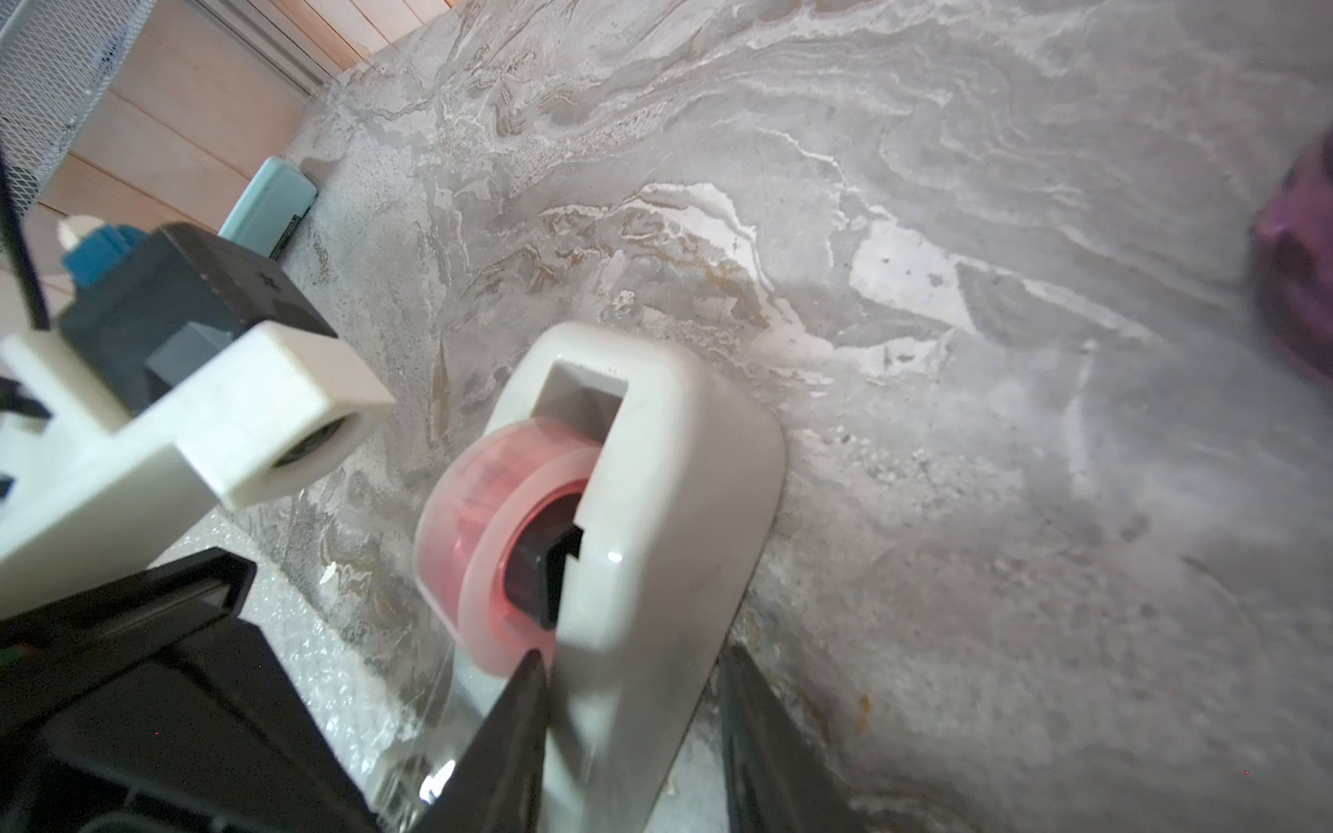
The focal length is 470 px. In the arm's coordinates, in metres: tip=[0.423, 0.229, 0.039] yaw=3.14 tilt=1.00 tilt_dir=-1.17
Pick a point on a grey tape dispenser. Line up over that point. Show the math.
Grey tape dispenser: pixel (650, 505)
Going straight down, the gripper lands at: (643, 676)
Offset right in the picture ≈ 0.016 m
Offset up in the picture ≈ 0.026 m
Picture right, in the arm's axes = (cos(yaw), sin(yaw)) = (cos(3.14), sin(3.14)) = (-1.000, 0.002)
Picture up, in the arm's axes = (-sin(yaw), cos(yaw)) = (-0.002, -1.000)
Move = offset right * picture right + offset up * picture up = 0.016 * (-1.000, 0.002) + 0.026 * (-0.002, -1.000) = (-0.016, -0.026) m
Target = tip + move = (0.423, 0.229) + (-0.016, -0.026) = (0.407, 0.203) m
Distance to move = sqrt((-0.016)^2 + (-0.026)^2) = 0.031 m
Lined up already (within 0.02 m)? 0.031 >= 0.02, so no
